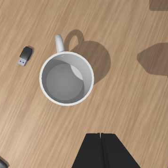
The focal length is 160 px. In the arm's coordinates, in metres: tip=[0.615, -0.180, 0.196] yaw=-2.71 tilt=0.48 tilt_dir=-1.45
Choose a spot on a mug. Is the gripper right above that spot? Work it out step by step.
Mug: pixel (66, 76)
Spot straight below the gripper: (72, 106)
Gap right in the picture ≈ -0.012 m
Gap up in the picture ≈ 0.056 m
Picture right, in the arm's axes = (cos(yaw), sin(yaw)) = (cos(-2.71), sin(-2.71)) = (-0.908, -0.418)
Picture up, in the arm's axes = (-sin(yaw), cos(yaw)) = (0.418, -0.908)
Move = gap right * picture right + gap up * picture up = -0.012 * (-0.908, -0.418) + 0.056 * (0.418, -0.908) = (0.034, -0.046) m
New position = tip + move = (0.615, -0.180) + (0.034, -0.046) = (0.649, -0.226) m
Distance to move = sqrt(0.034^2 + (-0.046)^2) = 0.057 m
Lined up (within 0.02 m)? 0.057 >= 0.02, so no
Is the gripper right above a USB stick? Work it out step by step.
USB stick: pixel (25, 56)
Spot straight below the gripper: (72, 106)
Gap right in the picture ≈ -0.087 m
Gap up in the picture ≈ 0.092 m
Picture right, in the arm's axes = (cos(yaw), sin(yaw)) = (cos(-2.71), sin(-2.71)) = (-0.908, -0.418)
Picture up, in the arm's axes = (-sin(yaw), cos(yaw)) = (0.418, -0.908)
Move = gap right * picture right + gap up * picture up = -0.087 * (-0.908, -0.418) + 0.092 * (0.418, -0.908) = (0.117, -0.047) m
New position = tip + move = (0.615, -0.180) + (0.117, -0.047) = (0.732, -0.227) m
Distance to move = sqrt(0.117^2 + (-0.047)^2) = 0.126 m
Lined up (within 0.02 m)? 0.126 >= 0.02, so no
